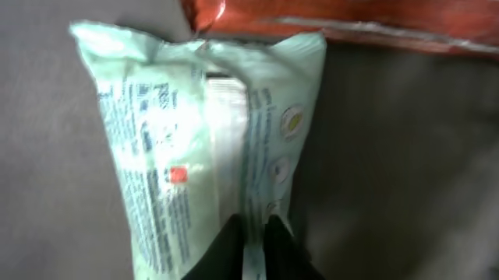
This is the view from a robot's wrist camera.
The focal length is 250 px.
Which side of the pale green packet @ (180, 132) is the midpoint between the pale green packet @ (180, 132) and the red packet @ (351, 19), right or left?
right
If crop_x is updated from the pale green packet @ (180, 132)'s center x to the red packet @ (351, 19)'s center x, does the crop move toward the right or left?
right
Which vertical edge of the picture, right or left, is nearest to the basket @ (405, 156)?
right
